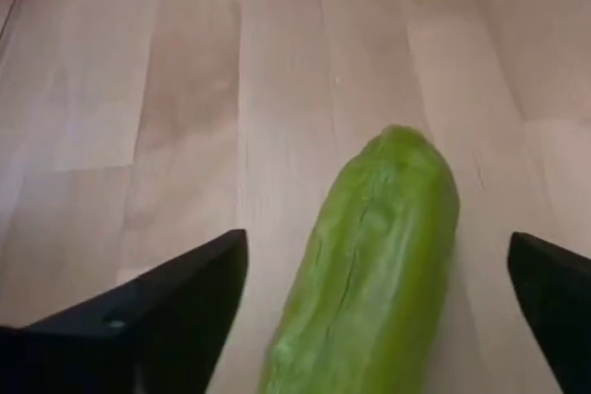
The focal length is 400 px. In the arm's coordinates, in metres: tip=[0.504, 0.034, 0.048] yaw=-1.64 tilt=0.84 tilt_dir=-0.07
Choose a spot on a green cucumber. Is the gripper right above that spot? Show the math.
Green cucumber: pixel (351, 340)
Going straight down, the gripper lands at: (379, 257)
Error right in the picture ~ -0.008 m
Error up in the picture ~ -0.024 m
Picture right, in the arm's axes = (cos(yaw), sin(yaw)) = (cos(-1.64), sin(-1.64)) = (-0.069, -0.998)
Picture up, in the arm's axes = (-sin(yaw), cos(yaw)) = (0.998, -0.069)
Move = error right * picture right + error up * picture up = -0.008 * (-0.069, -0.998) + (-0.024) * (0.998, -0.069) = (-0.023, 0.010) m
Goal = tip + move = (0.504, 0.034) + (-0.023, 0.010) = (0.481, 0.044) m
Length of the move = sqrt((-0.023)**2 + 0.010**2) = 0.025 m
Lined up (within 0.02 m)? 0.025 >= 0.02, so no
